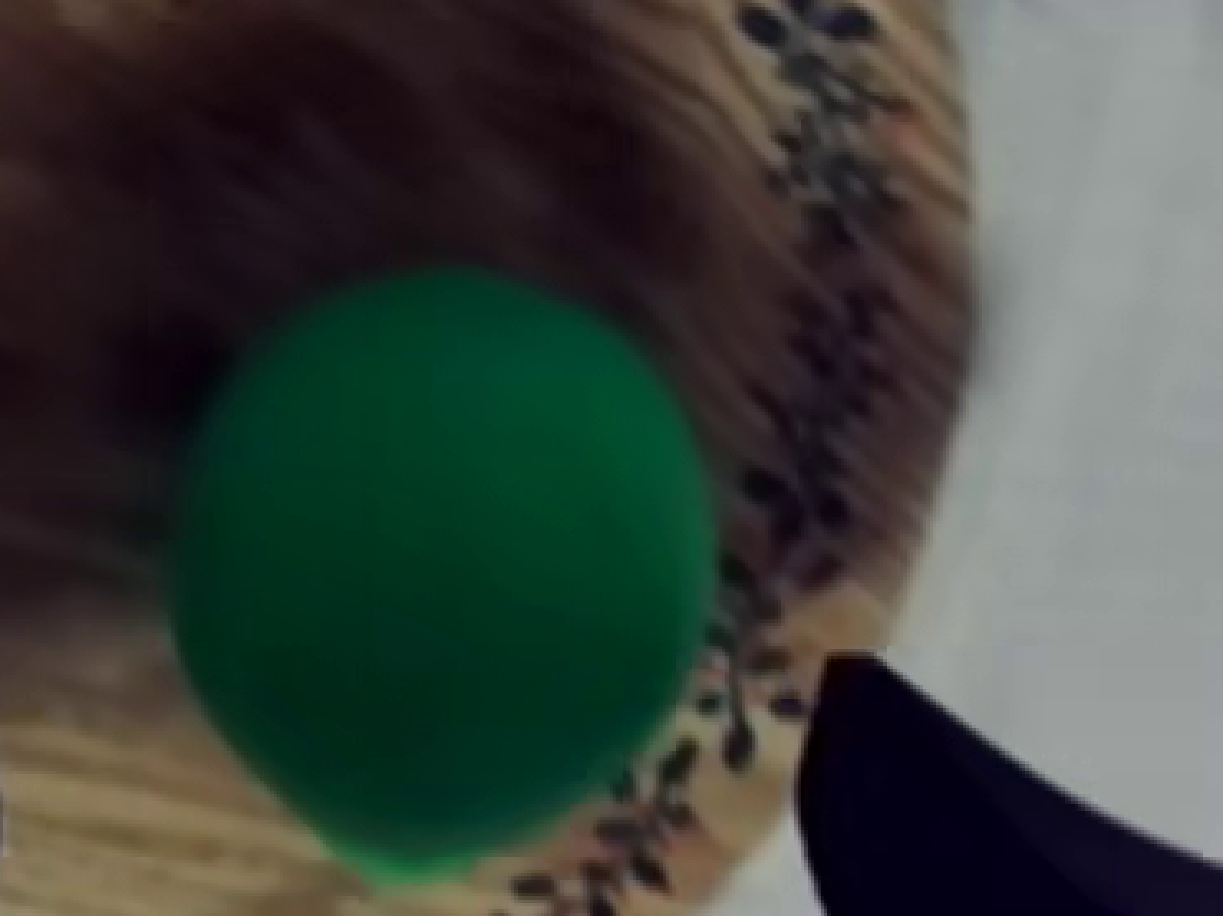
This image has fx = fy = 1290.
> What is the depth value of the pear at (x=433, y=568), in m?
0.122 metres.
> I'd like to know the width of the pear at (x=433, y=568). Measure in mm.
It's about 59 millimetres across.
